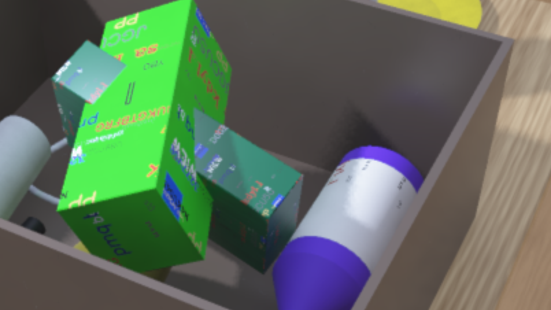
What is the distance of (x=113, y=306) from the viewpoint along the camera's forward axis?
2.016ft

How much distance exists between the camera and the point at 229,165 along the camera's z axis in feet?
2.333

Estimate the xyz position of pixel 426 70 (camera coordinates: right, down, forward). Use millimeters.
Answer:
(107, -59, 795)

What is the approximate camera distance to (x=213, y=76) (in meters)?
0.777

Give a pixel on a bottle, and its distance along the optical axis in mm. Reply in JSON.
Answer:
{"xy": [341, 240], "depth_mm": 749}

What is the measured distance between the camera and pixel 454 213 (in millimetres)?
762

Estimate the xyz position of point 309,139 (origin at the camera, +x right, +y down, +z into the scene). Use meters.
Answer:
(0.027, -0.012, 0.888)

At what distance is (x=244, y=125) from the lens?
0.911 m

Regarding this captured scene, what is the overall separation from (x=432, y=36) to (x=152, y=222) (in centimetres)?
24.4

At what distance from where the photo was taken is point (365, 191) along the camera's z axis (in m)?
0.784

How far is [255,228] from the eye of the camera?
0.719 metres

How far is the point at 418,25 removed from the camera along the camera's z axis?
774 millimetres

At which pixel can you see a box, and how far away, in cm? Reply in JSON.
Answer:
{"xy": [148, 143], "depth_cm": 67.6}
